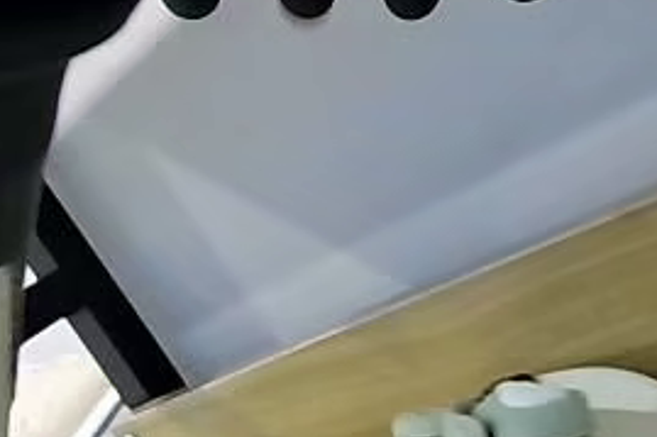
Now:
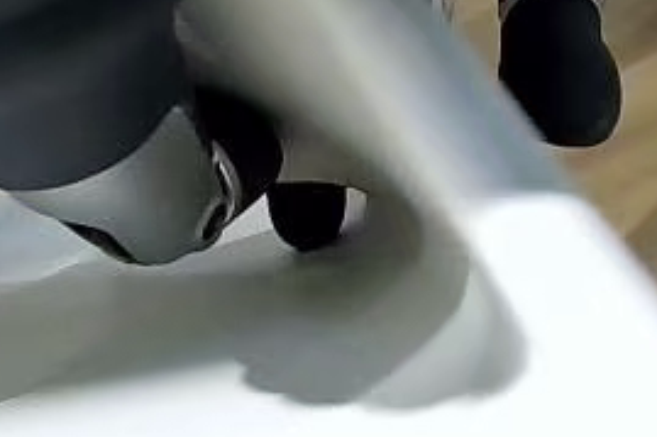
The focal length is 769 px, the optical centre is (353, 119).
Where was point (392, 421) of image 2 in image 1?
out of view
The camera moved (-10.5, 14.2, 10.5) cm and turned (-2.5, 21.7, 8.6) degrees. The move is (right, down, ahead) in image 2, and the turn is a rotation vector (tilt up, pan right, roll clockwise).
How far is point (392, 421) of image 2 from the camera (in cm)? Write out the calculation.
Same point in image 1: out of view, so can't triangulate
Estimated depth ≈ 8.5 cm
